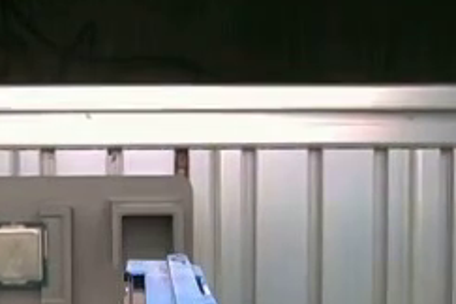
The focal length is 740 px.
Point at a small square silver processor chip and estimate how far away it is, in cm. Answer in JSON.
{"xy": [12, 244], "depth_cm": 42.3}
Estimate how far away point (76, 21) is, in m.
1.28
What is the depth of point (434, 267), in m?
0.45
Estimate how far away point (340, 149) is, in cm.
44.5
